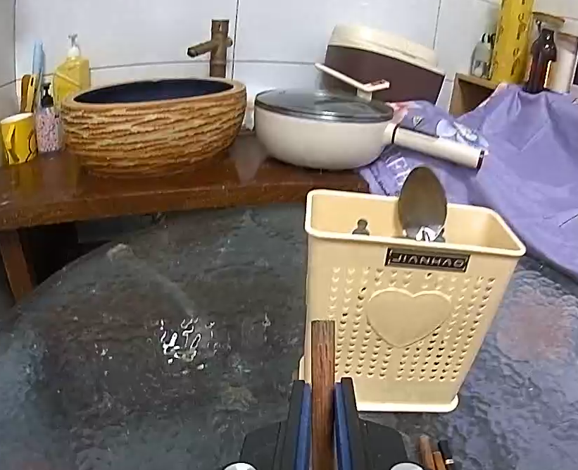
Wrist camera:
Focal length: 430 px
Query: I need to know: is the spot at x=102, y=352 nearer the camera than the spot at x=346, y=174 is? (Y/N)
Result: Y.
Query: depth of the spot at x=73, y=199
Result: The depth is 0.681 m.
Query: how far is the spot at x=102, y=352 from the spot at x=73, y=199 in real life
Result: It comes to 0.410 m.
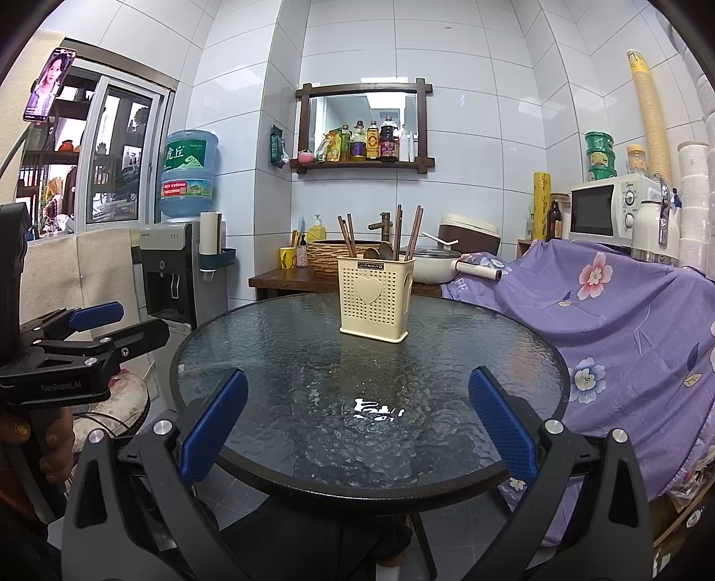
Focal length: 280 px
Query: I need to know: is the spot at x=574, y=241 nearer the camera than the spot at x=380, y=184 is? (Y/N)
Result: Y.
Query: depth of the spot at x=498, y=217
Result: The depth is 1.329 m.
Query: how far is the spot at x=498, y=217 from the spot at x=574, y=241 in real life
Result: It comes to 0.535 m.
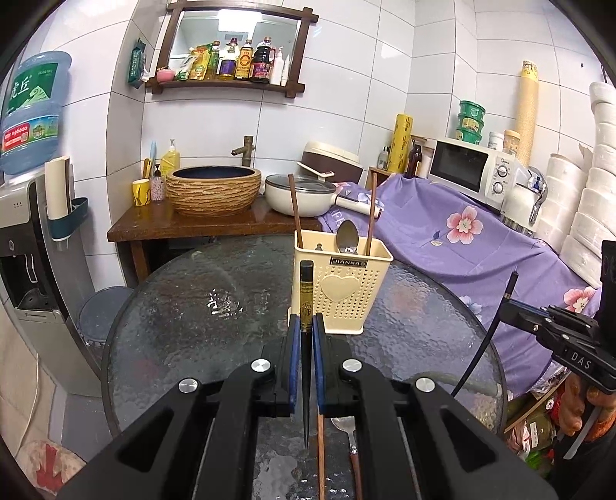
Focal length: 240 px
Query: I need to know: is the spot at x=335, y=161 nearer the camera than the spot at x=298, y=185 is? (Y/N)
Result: N.
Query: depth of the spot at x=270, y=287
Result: The depth is 0.491 m.
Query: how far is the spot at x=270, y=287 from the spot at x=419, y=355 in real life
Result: It comes to 0.327 m.
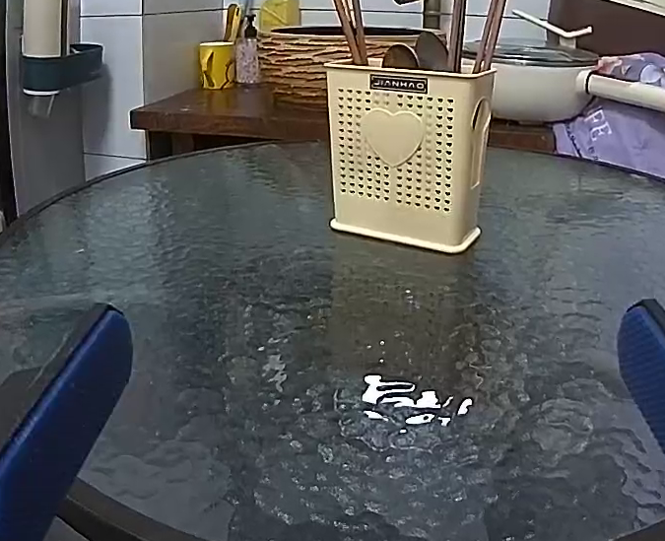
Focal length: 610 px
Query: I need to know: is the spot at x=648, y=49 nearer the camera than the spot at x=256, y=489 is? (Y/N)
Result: N.
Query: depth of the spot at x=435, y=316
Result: The depth is 0.429 m.
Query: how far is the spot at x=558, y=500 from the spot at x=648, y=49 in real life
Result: It comes to 1.099 m.
